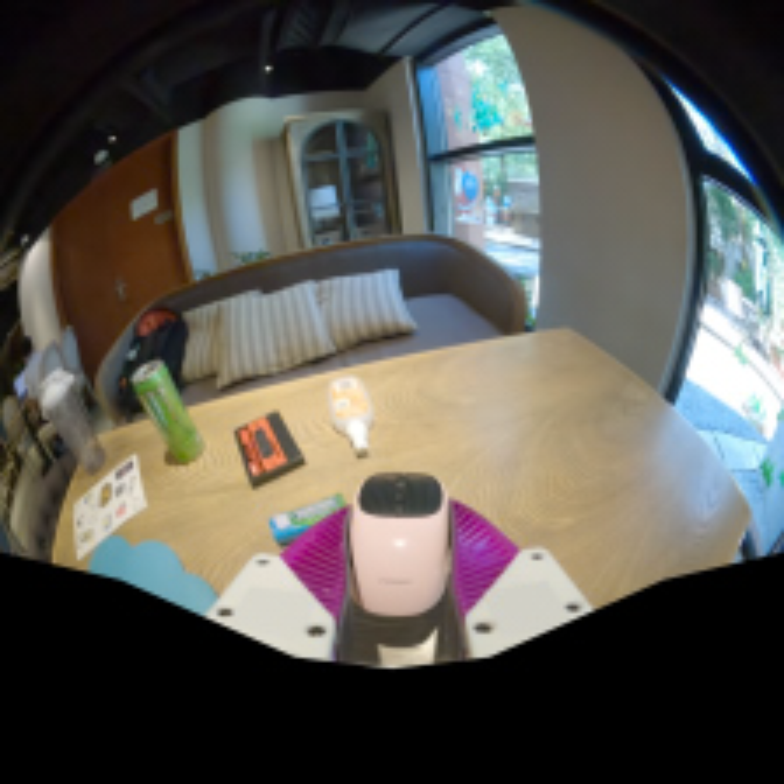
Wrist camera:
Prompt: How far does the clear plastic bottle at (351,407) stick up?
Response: approx. 25 mm

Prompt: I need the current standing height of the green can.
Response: approx. 147 mm

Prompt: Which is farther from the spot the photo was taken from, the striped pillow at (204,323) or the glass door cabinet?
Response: the glass door cabinet

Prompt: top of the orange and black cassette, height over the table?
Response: approx. 16 mm

